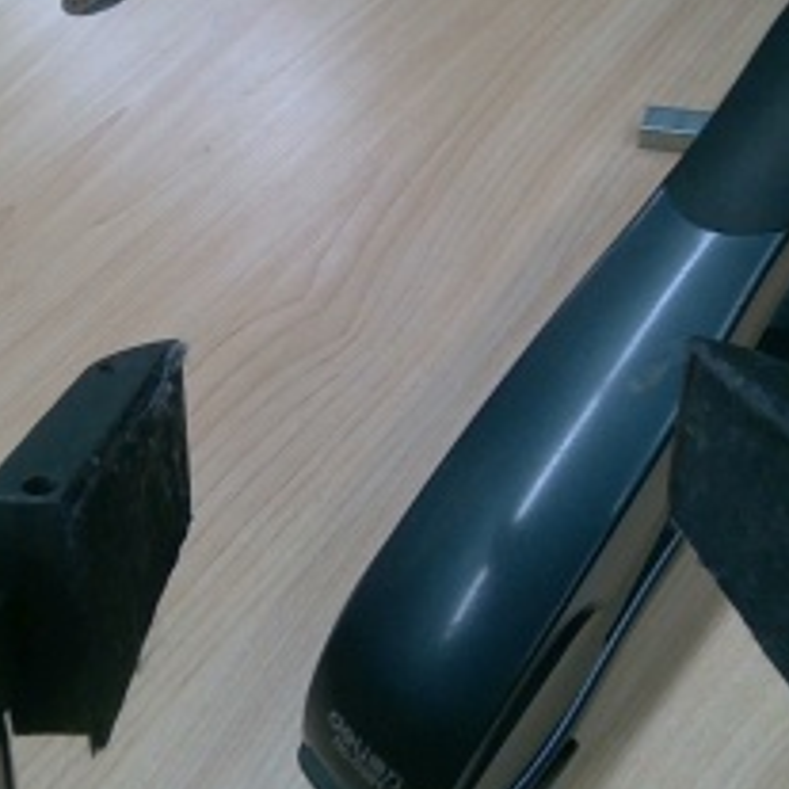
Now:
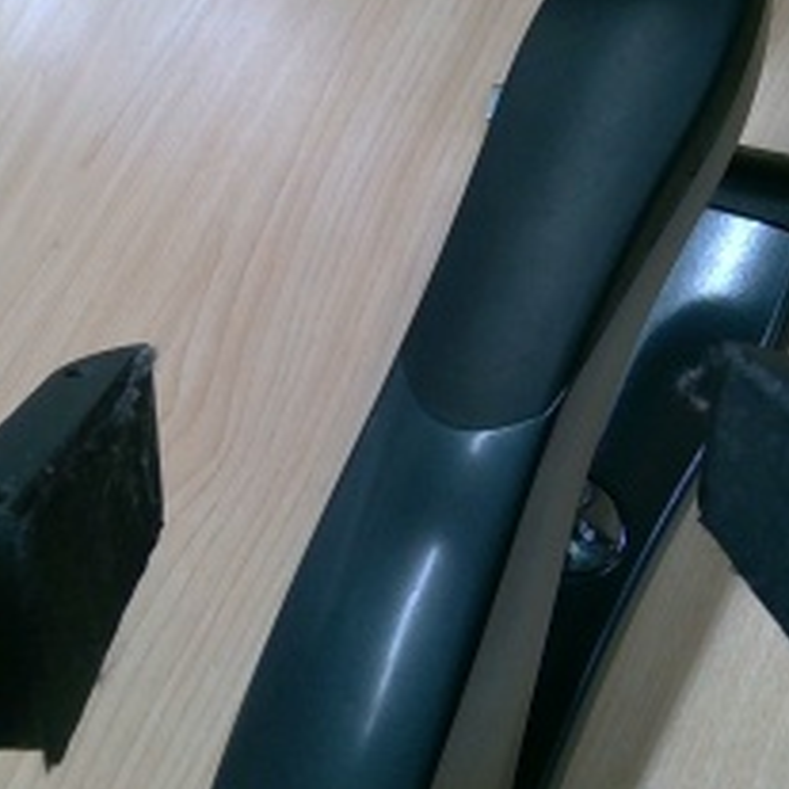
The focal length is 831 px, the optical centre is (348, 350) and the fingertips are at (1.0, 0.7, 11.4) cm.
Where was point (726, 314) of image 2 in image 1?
out of view
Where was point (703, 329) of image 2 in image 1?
out of view
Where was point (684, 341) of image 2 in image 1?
[788, 316]
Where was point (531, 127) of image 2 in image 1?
[781, 60]
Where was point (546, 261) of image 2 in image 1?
out of view
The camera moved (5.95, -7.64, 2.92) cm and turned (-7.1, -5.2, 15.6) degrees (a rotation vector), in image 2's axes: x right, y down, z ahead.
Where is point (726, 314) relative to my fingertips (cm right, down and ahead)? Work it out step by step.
In image 1: out of view, so can't triangulate
Estimated depth ≈ 19.2 cm
Right of the camera = (x - centre x) × depth / focal length = (726 - 348) × 19.2 / 831 = 8.7 cm
Down from the camera = (y - centre y) × depth / focal length = (314 - 350) × 19.2 / 831 = -0.8 cm
From the fingertips = (right, down, depth) - fingertips = (8.7, -0.8, 19.2) - (1.0, 0.7, 11.4) = (7.7, -1.5, 7.8) cm
Is that point where the fingertips would close? no
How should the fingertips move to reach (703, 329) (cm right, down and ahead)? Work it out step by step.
In image 1: out of view, so can't triangulate
Estimated depth ≈ 19.3 cm
Right of the camera = (x - centre x) × depth / focal length = (703 - 348) × 19.3 / 831 = 8.2 cm
Down from the camera = (y - centre y) × depth / focal length = (329 - 350) × 19.3 / 831 = -0.5 cm
From the fingertips = (right, down, depth) - fingertips = (8.2, -0.5, 19.3) - (1.0, 0.7, 11.4) = (7.2, -1.2, 7.9) cm
Is that point where the fingertips would close? no
